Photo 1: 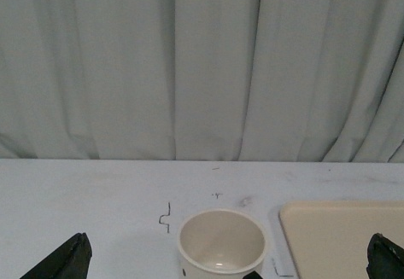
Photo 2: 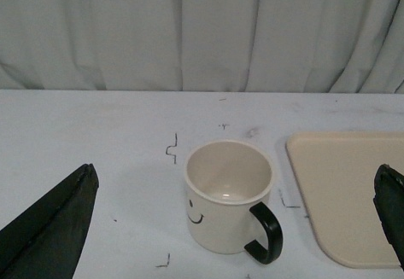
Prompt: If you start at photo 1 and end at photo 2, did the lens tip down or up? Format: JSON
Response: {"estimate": "down"}

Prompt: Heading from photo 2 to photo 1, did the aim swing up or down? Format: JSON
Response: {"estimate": "up"}

